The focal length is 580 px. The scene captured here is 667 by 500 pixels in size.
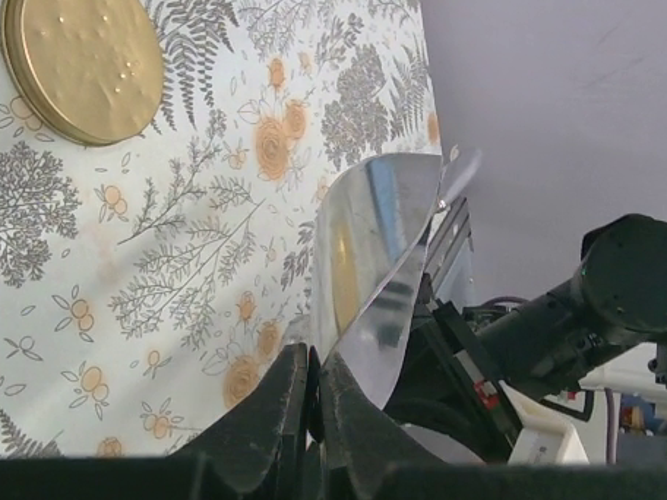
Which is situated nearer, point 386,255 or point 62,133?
point 386,255

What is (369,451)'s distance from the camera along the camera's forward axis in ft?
0.266

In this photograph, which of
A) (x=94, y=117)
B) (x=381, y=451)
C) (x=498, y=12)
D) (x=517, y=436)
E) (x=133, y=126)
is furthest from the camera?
(x=498, y=12)

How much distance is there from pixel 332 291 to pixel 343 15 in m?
0.436

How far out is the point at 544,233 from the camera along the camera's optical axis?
0.835m

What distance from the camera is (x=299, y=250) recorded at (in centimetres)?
45.9

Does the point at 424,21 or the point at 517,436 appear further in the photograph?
the point at 424,21

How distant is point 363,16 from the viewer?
1.827 ft

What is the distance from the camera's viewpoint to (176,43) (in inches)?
13.27

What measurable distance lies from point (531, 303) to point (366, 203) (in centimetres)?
24.3

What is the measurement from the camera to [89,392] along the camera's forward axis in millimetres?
282

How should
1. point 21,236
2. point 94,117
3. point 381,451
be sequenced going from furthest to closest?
point 94,117 > point 21,236 > point 381,451

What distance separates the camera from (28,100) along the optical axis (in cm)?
25.3

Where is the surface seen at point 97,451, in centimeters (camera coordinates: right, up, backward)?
(-12.2, -10.4, -28.5)

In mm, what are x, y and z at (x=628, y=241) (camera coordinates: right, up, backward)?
(145, 4, -286)

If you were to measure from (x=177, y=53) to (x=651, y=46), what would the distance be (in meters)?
0.561

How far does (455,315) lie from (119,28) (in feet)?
0.831

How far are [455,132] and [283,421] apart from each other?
0.758 metres

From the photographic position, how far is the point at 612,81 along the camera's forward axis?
69.5 cm

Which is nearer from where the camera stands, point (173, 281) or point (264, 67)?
point (173, 281)

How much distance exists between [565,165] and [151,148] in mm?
609

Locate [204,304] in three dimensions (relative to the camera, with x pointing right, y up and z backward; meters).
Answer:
(-0.082, -0.035, -0.358)

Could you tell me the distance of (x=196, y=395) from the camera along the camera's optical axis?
35.2 centimetres
